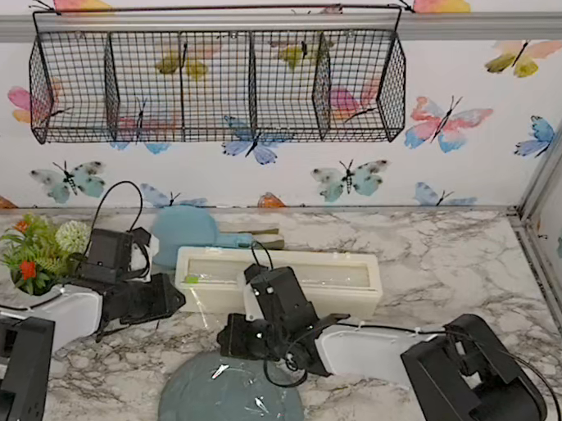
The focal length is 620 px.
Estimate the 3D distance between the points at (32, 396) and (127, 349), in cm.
46.7
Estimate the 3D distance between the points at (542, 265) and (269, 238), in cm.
54.2
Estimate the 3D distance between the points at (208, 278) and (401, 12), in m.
0.51
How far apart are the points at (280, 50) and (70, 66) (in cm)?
33.4
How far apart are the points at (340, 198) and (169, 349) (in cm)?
48.8
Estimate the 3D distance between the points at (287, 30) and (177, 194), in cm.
41.7
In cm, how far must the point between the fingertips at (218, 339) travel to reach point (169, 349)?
8.4
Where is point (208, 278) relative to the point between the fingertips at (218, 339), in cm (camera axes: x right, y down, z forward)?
-1.6, -10.1, 0.9
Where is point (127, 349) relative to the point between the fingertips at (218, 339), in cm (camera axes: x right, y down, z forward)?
-15.2, 1.7, 0.7
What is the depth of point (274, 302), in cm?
84.2
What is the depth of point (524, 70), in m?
1.03
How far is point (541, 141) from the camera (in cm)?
114.3
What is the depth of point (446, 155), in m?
1.17
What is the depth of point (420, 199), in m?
1.26
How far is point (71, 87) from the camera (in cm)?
101.6
